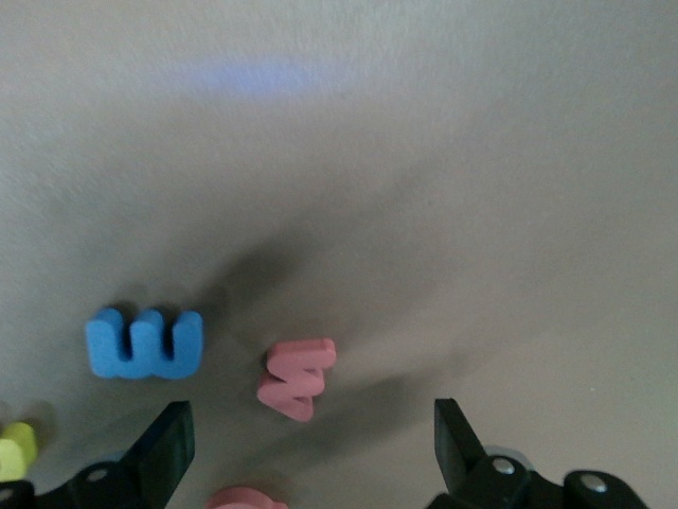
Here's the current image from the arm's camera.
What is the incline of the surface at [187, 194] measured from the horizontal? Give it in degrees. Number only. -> 0
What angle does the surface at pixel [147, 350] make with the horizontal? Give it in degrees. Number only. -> 1
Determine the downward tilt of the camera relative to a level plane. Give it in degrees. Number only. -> 65
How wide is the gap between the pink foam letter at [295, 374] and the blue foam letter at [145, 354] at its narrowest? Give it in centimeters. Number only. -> 2.3
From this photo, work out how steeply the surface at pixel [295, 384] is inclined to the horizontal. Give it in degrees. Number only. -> 5
